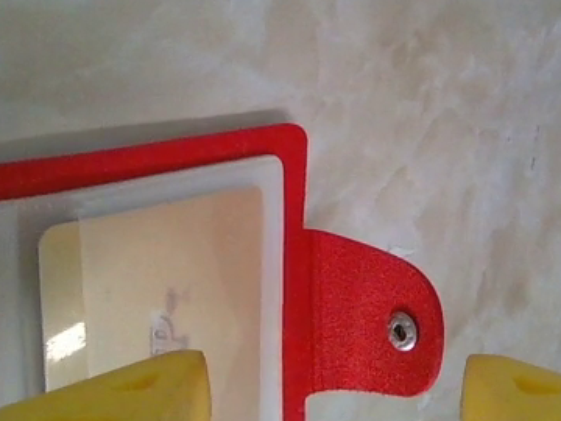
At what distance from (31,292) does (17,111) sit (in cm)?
3.1

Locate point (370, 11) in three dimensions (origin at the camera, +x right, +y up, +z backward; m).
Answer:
(0.026, 0.058, -0.172)

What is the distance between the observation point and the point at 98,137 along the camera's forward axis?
0.12 metres

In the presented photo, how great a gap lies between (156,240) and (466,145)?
144 mm

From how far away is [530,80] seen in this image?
26.1cm

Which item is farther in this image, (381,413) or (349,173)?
(381,413)

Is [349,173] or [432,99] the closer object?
[349,173]

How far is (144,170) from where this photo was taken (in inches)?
4.96

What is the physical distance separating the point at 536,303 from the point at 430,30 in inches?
7.27

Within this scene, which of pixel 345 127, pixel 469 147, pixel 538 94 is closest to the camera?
pixel 345 127

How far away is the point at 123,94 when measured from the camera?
123 mm

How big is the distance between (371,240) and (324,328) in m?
0.04

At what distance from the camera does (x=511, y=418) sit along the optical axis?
7.1 centimetres

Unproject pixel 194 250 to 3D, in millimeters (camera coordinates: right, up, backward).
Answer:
(-18, -8, -134)

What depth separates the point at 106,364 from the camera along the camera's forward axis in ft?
0.40

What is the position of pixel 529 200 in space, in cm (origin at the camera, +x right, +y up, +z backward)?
(11.9, 0.5, -28.5)

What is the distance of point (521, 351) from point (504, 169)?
11.0cm

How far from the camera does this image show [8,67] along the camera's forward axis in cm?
10.6

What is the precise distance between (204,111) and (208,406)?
66 millimetres

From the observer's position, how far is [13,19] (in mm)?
105

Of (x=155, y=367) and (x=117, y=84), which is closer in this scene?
(x=155, y=367)

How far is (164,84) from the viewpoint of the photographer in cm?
12.9

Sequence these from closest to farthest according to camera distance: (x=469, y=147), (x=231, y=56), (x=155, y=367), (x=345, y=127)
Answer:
(x=155, y=367), (x=231, y=56), (x=345, y=127), (x=469, y=147)
